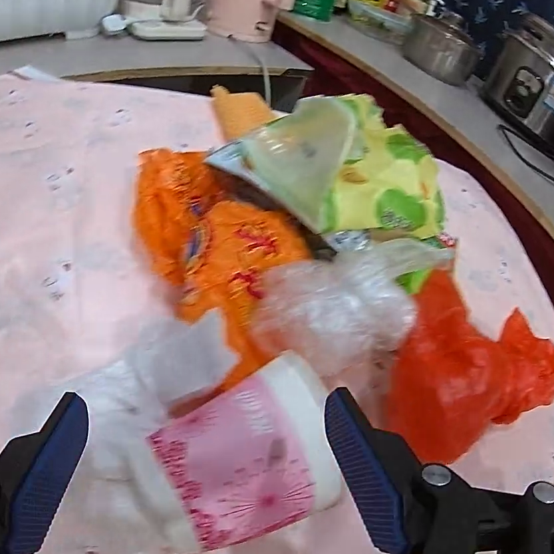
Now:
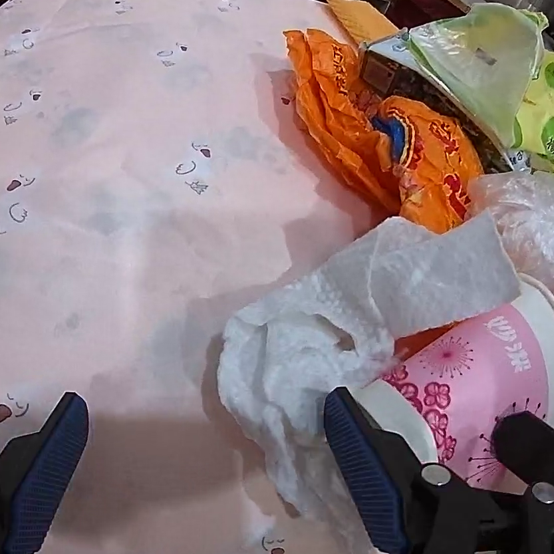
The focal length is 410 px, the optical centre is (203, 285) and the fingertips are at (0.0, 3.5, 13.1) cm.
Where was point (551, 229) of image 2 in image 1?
[330, 305]
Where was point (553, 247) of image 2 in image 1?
[332, 321]
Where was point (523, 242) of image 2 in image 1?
[291, 322]
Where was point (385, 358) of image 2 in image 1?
[162, 420]
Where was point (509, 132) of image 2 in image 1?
[320, 218]
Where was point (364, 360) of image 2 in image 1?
[148, 422]
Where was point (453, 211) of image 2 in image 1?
[246, 301]
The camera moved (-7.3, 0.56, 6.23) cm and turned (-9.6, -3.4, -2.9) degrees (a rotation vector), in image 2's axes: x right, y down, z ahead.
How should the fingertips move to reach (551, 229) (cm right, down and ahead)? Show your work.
Match in image 1: (330, 305)
Lens distortion: too large to triangulate
Depth by eye ≈ 12.3 cm
Right of the camera ≈ 14.4 cm
Down from the camera ≈ -2.3 cm
Offset = (right, down, depth) - fingertips = (14.4, -2.3, 12.3) - (0.0, 3.5, 13.1) = (14.4, -5.8, -0.8) cm
Is that point where the fingertips would close? no
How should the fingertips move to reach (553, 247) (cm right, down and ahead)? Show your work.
Match in image 1: (332, 321)
Lens distortion: too large to triangulate
Depth by eye ≈ 12.2 cm
Right of the camera ≈ 14.4 cm
Down from the camera ≈ -1.5 cm
Offset = (right, down, depth) - fingertips = (14.4, -1.5, 12.2) - (0.0, 3.5, 13.1) = (14.4, -5.0, -0.9) cm
Is that point where the fingertips would close? no
